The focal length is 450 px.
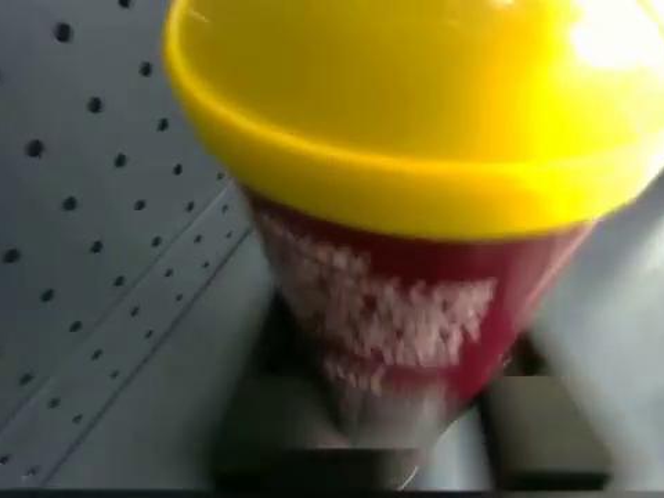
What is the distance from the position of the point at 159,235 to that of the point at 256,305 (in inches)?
2.78

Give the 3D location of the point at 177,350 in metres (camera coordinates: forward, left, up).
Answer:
(0.246, 0.083, -0.055)

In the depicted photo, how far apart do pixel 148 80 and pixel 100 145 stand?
0.034m

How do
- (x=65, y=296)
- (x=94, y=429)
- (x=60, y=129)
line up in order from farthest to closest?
(x=94, y=429)
(x=65, y=296)
(x=60, y=129)

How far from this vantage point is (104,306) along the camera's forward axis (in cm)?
20.4

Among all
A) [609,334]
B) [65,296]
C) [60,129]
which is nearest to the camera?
[60,129]

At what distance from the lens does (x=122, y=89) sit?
0.174 metres

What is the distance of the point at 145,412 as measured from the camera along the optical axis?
225 millimetres

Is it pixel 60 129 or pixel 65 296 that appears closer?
pixel 60 129

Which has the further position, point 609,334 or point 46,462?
point 609,334

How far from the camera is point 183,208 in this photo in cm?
23.4

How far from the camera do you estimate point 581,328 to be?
259 mm

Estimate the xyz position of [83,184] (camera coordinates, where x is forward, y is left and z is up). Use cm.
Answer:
(17.3, 9.3, 2.4)

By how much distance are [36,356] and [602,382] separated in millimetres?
269

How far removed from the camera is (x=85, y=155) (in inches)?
6.65

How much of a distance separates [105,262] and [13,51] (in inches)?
3.47

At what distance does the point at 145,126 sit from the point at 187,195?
4.8cm

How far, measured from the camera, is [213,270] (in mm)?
277

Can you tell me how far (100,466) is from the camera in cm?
21.1

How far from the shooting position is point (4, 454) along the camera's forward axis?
184 millimetres

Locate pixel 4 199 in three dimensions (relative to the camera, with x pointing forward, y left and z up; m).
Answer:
(0.147, 0.104, 0.016)

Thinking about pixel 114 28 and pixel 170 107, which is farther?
pixel 170 107

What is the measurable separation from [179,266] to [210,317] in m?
0.036
